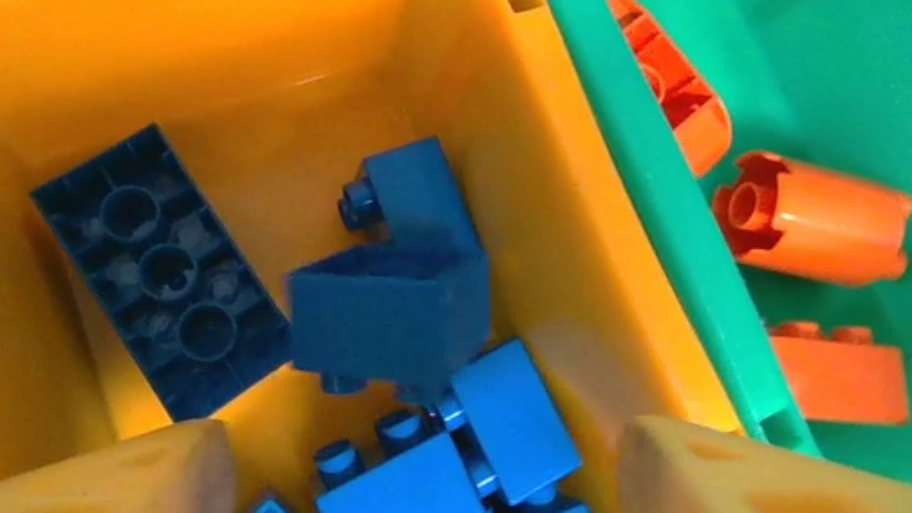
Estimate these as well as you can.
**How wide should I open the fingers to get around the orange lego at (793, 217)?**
2.9 centimeters

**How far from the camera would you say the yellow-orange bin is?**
16.1 centimeters

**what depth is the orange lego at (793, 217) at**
18.3 centimeters

